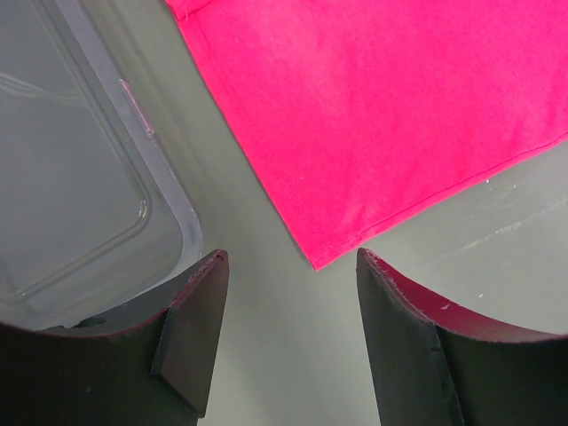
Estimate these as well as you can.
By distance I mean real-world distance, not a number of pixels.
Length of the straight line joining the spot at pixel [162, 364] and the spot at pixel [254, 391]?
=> It comes to 259 millimeters.
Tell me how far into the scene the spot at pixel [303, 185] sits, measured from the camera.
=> The spot at pixel [303, 185] sits about 287 millimeters away.
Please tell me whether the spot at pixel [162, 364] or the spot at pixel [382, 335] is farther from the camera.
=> I'd go with the spot at pixel [382, 335].
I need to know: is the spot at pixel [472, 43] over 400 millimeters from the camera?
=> no
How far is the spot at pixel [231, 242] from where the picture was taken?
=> About 296 millimeters from the camera.
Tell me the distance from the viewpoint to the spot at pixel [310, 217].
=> 288 millimeters from the camera.
